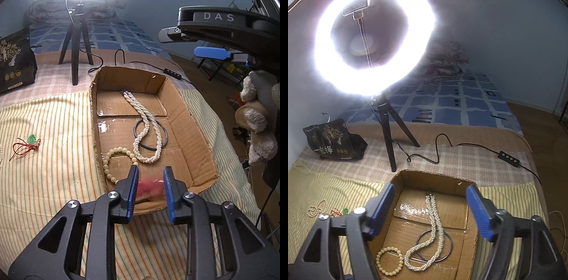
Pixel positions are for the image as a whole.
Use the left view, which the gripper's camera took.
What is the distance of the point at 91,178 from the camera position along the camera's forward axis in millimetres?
184

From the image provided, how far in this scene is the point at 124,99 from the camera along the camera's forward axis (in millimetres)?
281

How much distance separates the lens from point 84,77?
0.297 meters

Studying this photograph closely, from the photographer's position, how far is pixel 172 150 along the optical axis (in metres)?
0.253

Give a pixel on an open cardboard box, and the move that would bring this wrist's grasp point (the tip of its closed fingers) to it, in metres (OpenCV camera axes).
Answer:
[195,137], offset (0.093, -0.035, 0.100)

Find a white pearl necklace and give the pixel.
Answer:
[148, 129]

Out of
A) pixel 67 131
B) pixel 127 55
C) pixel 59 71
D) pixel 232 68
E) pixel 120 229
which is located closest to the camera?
pixel 120 229

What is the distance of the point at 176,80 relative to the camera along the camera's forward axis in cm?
42.6

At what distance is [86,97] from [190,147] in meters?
0.235

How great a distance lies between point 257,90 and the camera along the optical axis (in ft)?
0.243

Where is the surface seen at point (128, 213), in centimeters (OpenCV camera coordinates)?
(-0.7, 4.1, 6.6)

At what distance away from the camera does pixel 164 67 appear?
461mm

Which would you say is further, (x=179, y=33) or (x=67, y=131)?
(x=67, y=131)

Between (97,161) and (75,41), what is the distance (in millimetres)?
279

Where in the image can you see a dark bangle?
(165, 132)

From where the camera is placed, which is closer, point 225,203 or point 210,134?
point 225,203

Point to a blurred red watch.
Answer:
[150,190]

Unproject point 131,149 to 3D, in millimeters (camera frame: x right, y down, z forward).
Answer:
(-15, 17, 226)

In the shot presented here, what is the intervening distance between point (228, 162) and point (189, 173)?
157 millimetres

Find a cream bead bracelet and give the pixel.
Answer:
(109, 163)

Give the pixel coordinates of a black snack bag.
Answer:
(2, 67)

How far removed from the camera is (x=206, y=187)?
0.165m

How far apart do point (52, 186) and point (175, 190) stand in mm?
174
